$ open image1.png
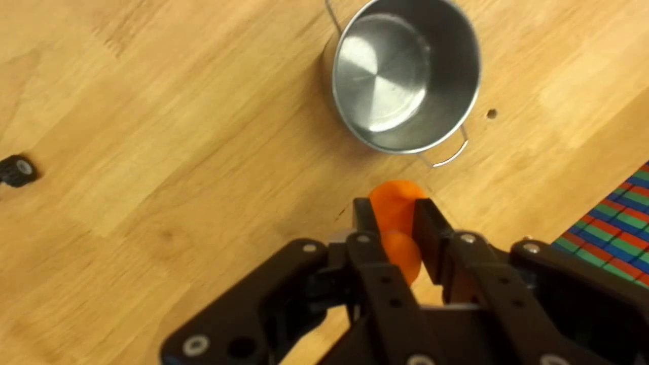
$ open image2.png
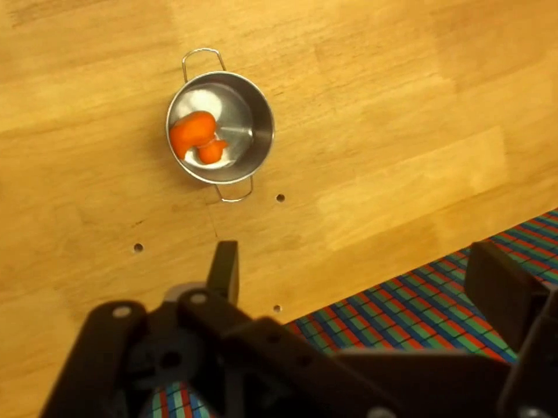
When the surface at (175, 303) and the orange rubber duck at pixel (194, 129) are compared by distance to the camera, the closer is the surface at (175, 303).
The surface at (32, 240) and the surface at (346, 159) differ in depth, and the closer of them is the surface at (32, 240).
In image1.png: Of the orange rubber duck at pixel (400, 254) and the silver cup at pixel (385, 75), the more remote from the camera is the silver cup.
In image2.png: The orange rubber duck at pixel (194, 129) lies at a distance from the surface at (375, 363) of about 30.9 centimeters.
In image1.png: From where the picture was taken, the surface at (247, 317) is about 8.9 centimeters away.
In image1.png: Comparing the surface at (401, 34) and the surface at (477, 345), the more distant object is the surface at (401, 34).
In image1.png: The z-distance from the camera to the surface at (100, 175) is 27.2 centimeters.
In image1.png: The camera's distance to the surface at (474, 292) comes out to 9.8 centimeters.
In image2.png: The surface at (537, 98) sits 55.3 centimeters from the camera.
